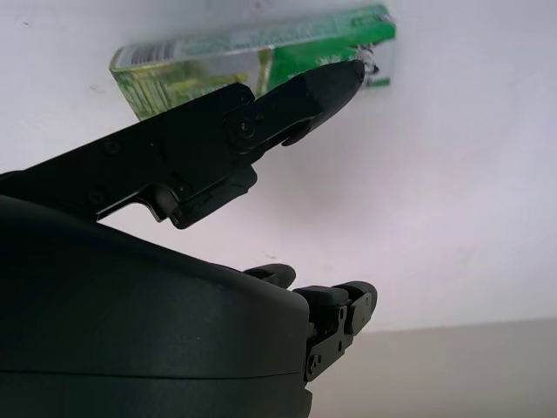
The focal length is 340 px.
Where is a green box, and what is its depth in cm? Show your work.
Location: (252, 53)
Edges: (119, 87), (394, 42)
Apparent size = √((394 − 119)² + (87 − 42)²) = 279 px
True size ≈ 14.2 cm
Depth = focal length × true size ÷ apparent size = 340 × 14.2 ÷ 279 = 17.3 cm
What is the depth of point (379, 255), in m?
0.380
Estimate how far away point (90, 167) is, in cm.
7.1
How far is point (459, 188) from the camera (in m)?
0.294
